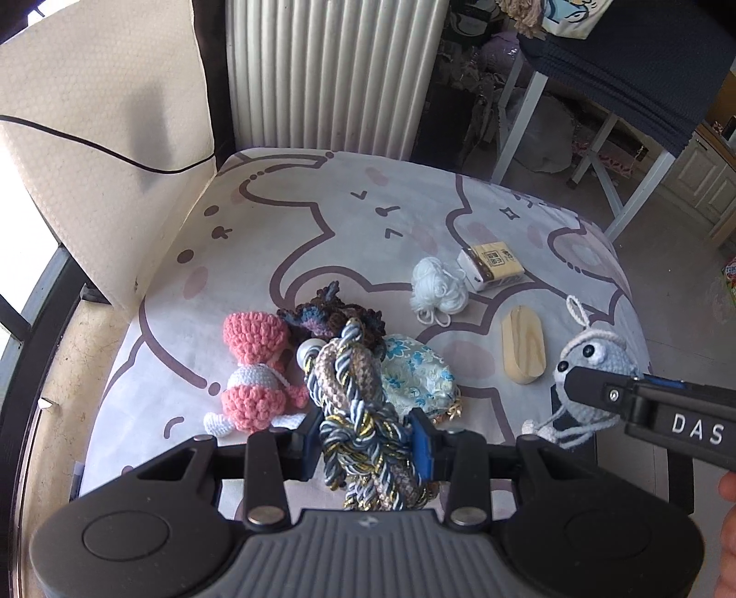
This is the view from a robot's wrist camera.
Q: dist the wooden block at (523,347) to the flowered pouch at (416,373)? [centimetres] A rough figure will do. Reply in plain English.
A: The Euclidean distance from the wooden block at (523,347) to the flowered pouch at (416,373) measures 13 centimetres.
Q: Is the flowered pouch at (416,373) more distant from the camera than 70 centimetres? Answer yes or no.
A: No
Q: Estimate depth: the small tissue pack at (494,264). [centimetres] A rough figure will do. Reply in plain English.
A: The camera is separated from the small tissue pack at (494,264) by 40 centimetres.
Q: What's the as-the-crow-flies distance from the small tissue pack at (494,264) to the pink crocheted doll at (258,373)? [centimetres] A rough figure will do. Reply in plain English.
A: Going straight from the small tissue pack at (494,264) to the pink crocheted doll at (258,373) covers 30 centimetres.
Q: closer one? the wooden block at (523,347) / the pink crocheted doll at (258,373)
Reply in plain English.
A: Between the wooden block at (523,347) and the pink crocheted doll at (258,373), the one closer to the camera is the pink crocheted doll.
